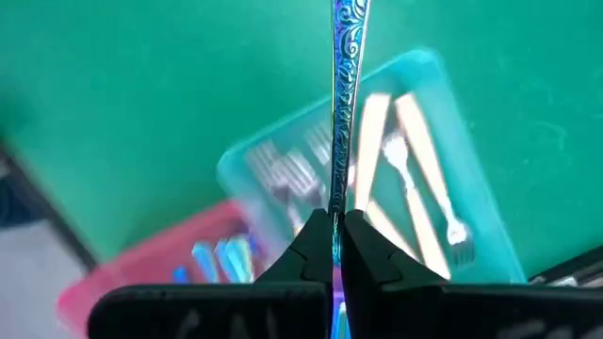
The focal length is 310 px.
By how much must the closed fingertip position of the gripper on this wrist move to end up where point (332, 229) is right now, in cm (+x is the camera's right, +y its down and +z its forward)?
(-0.3, -0.2, -2.3)

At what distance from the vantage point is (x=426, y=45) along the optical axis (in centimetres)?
28.1

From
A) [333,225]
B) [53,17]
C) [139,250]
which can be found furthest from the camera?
[139,250]

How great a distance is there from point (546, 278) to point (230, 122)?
39.3 cm

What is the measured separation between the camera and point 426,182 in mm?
315

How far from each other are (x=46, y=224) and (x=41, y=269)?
0.054 metres

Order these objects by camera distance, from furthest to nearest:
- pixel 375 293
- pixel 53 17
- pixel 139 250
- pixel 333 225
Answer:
pixel 139 250
pixel 53 17
pixel 333 225
pixel 375 293

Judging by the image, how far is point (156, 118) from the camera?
283 millimetres

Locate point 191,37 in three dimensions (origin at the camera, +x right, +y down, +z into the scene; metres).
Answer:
(-0.099, -0.119, 0.267)

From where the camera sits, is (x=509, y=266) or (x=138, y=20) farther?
(x=509, y=266)

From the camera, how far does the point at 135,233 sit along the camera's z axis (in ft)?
1.022

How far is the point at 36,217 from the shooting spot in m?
0.302

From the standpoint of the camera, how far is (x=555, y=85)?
0.298 metres

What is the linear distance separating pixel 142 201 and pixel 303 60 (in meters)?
0.211

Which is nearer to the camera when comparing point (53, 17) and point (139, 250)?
point (53, 17)

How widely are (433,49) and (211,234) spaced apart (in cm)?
28.4

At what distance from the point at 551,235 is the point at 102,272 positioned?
1.634ft

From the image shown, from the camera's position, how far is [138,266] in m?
0.321

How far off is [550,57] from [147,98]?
0.386 meters

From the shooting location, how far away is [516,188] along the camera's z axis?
324mm

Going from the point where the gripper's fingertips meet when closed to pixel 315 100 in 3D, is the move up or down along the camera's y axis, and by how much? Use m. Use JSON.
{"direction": "up", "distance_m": 0.085}

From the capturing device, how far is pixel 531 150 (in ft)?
1.029

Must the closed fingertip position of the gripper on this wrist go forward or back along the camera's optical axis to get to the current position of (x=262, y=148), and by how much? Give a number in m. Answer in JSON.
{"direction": "forward", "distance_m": 0.187}

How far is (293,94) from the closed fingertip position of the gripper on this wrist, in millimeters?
198

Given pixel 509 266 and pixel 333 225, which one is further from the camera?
pixel 509 266

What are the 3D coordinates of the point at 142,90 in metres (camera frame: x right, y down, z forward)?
(-0.148, -0.073, 0.277)

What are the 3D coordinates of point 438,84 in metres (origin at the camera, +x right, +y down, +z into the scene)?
(0.130, -0.083, 0.290)
